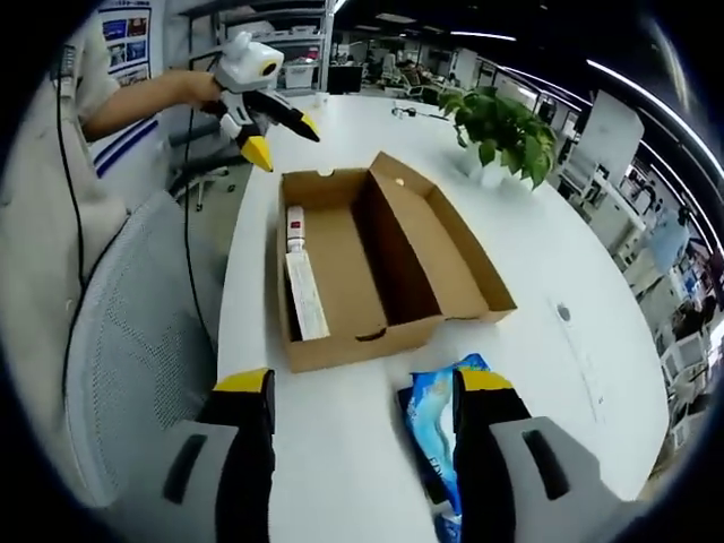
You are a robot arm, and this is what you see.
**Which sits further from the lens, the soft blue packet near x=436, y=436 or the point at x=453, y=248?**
The point at x=453, y=248 is farther.

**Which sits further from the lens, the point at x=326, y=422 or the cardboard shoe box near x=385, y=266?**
The cardboard shoe box near x=385, y=266 is farther.

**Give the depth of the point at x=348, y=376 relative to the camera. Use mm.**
Looks like 259 mm.

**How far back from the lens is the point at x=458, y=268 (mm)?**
I'd estimate 341 mm.

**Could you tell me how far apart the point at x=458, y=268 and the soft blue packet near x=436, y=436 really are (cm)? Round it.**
Best guess: 24 cm.

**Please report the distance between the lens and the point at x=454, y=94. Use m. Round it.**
I'd estimate 0.50 m.

